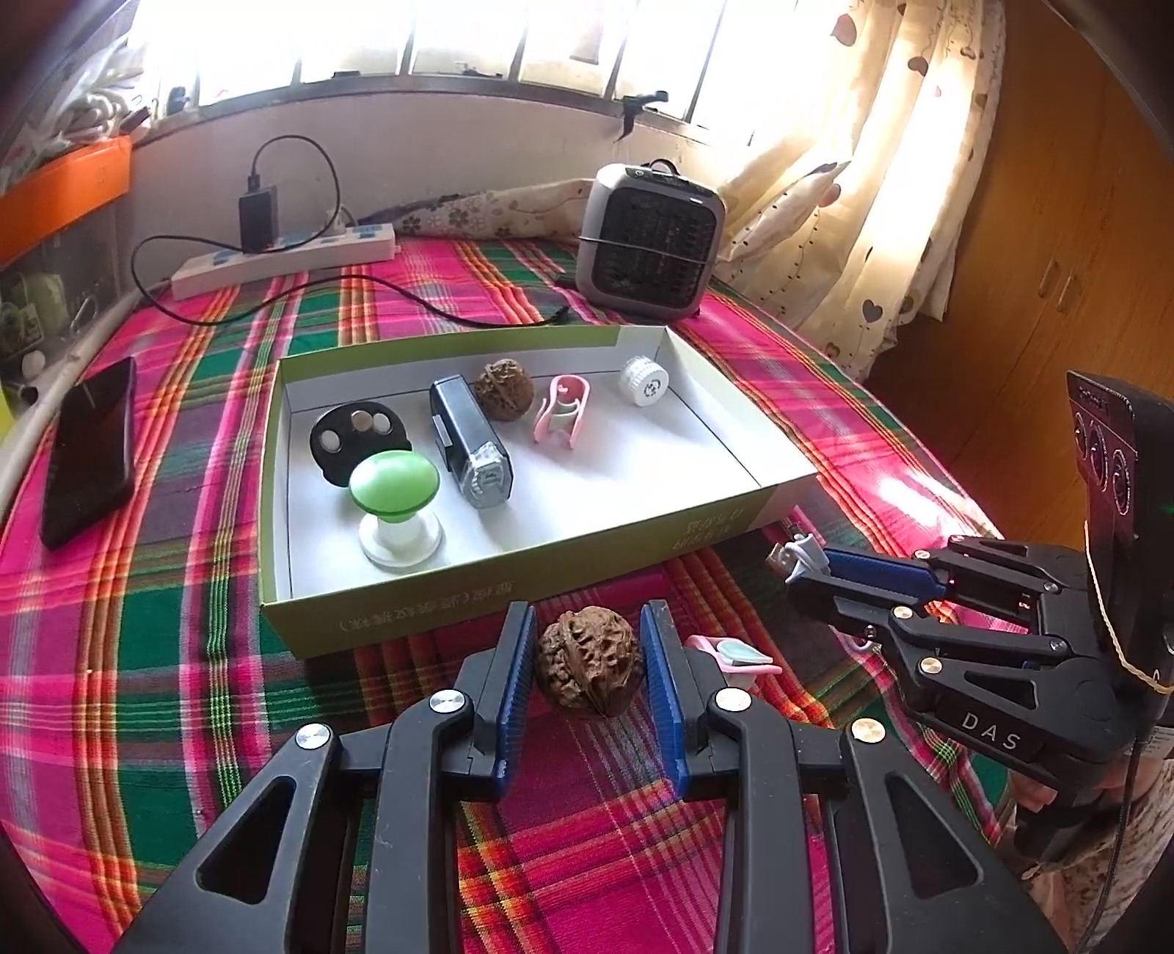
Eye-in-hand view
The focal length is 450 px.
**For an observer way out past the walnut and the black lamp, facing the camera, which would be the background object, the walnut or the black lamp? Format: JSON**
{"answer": "the walnut"}

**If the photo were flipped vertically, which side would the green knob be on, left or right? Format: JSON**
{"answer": "left"}

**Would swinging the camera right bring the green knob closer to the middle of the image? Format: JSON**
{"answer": "no"}

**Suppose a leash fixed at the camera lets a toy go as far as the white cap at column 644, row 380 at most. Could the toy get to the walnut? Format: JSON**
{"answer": "yes"}

